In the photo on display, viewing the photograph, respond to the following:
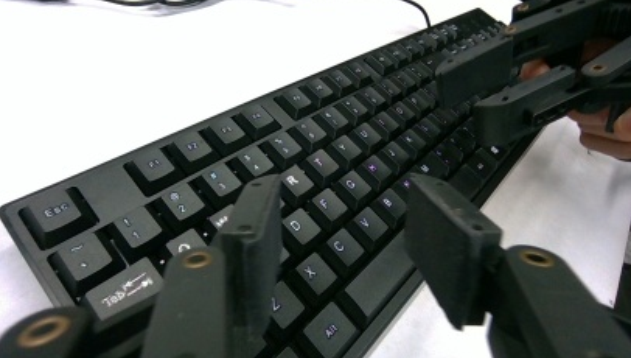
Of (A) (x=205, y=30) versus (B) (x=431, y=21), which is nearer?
(A) (x=205, y=30)

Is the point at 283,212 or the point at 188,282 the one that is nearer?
the point at 188,282

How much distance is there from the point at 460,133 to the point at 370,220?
0.343 ft

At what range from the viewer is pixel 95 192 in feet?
0.439

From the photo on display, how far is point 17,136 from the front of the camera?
158 mm

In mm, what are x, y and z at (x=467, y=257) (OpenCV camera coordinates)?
(32, 17, 71)

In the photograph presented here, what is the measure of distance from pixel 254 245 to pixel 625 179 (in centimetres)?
34.4

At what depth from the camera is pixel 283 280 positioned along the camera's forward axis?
13.4 cm

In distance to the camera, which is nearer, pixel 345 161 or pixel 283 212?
pixel 283 212

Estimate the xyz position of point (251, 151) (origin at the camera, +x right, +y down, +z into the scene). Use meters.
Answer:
(-0.031, -0.013, 0.162)

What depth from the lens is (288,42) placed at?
10.32 inches

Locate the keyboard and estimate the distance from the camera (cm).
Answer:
(299, 157), 17.2 cm

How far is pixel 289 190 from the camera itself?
0.157 metres

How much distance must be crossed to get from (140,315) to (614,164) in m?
0.372

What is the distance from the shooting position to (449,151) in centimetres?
20.7

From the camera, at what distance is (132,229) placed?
12.7cm

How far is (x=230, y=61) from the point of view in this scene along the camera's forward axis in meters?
0.231

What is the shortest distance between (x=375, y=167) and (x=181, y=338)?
0.143 metres
